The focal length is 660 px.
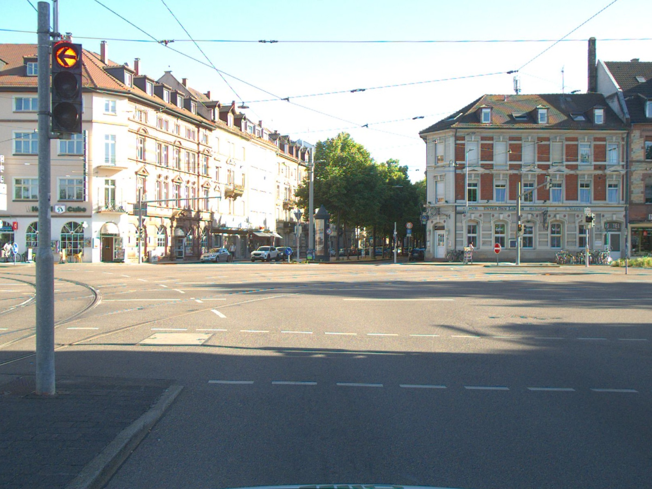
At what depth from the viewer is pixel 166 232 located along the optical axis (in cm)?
6653

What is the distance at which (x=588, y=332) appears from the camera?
11.5m

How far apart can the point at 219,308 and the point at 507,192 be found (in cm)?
4800

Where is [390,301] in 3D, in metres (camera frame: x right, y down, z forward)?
(1.59, 1.35, 16.36)

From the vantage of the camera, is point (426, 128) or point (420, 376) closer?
point (420, 376)

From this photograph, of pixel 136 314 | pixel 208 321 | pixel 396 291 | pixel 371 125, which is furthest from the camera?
pixel 371 125

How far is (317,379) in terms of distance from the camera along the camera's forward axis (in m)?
7.15

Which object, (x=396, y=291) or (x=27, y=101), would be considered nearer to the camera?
(x=396, y=291)

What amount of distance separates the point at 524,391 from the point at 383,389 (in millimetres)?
1476

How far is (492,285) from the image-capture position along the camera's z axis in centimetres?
2236

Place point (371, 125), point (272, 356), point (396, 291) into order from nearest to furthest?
point (272, 356), point (396, 291), point (371, 125)

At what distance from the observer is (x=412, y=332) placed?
11.1 meters

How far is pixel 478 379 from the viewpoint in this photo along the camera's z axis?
747cm

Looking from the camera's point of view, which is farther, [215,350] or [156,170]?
[156,170]

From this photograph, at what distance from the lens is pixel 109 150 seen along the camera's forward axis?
57551 millimetres

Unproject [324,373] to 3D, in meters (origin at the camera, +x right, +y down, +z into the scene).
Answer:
(-0.02, 1.40, 7.49)

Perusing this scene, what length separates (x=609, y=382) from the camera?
295 inches

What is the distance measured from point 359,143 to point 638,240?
28.6m

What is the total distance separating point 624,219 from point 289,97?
47646mm

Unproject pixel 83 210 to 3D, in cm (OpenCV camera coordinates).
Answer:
(-2106, -286, 5685)

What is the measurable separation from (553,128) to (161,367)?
183ft

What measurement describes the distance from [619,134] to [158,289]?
5099 centimetres

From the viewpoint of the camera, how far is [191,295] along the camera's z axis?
1732cm
